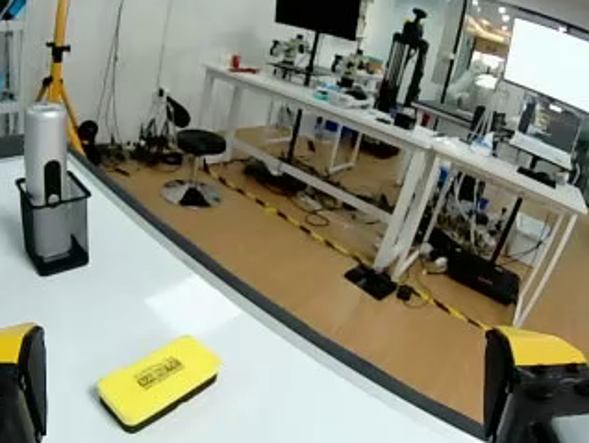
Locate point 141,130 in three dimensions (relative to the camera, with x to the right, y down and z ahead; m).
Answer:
(-1.187, -0.686, 2.812)

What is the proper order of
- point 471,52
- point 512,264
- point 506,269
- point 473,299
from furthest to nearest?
point 471,52 > point 512,264 > point 506,269 > point 473,299

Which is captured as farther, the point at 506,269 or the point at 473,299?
the point at 506,269

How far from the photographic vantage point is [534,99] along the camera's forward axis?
5.710 ft

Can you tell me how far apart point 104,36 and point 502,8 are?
205.63 inches

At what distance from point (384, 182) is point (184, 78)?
191.5 centimetres

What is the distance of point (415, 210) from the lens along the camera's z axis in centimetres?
193.1

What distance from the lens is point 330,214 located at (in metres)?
2.549

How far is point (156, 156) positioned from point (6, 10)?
1.493 meters

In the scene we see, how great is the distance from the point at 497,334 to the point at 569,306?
2.682 m

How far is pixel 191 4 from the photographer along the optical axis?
2.630 metres

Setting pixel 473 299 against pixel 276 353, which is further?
pixel 473 299

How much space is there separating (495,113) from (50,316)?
113.30 inches

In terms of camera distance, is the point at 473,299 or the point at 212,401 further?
the point at 473,299

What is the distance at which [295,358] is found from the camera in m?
0.399

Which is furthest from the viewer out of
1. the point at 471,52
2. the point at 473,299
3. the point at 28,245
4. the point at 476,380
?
the point at 471,52

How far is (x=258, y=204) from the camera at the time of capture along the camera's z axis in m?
2.442

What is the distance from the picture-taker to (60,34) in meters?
1.480

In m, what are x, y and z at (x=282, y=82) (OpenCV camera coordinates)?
(-0.070, -0.871, 2.350)

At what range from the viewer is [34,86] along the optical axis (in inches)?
75.94

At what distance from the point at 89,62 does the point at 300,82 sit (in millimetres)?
1461

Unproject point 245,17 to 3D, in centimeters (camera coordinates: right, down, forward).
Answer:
(-42.3, -180.6, 312.5)

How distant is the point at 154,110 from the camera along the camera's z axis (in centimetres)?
283.5
